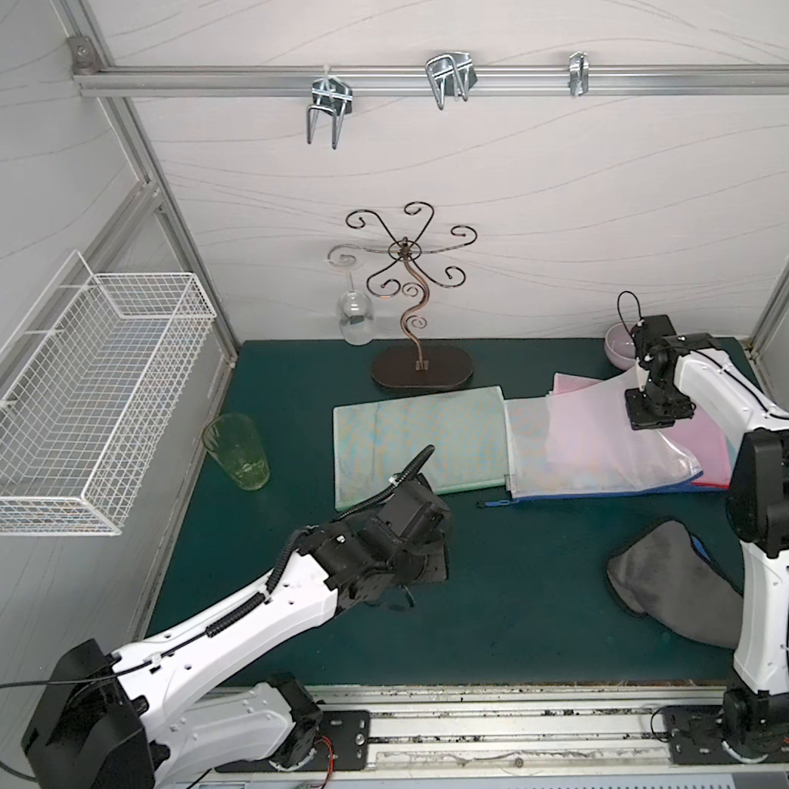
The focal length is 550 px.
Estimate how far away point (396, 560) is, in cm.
63.0
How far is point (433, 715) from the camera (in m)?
0.78
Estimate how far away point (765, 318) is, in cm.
120.5
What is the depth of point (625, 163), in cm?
95.8
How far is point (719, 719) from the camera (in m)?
0.76
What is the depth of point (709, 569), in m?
0.91
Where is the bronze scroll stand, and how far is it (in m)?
(415, 366), 1.177 m
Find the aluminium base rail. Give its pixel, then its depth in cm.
(462, 731), 76.5 cm
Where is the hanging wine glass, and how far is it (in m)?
(355, 309), 0.980 m
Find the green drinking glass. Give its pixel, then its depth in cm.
(233, 440), 96.3 cm
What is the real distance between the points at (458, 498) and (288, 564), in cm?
48.8
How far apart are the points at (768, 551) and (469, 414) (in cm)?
63.2
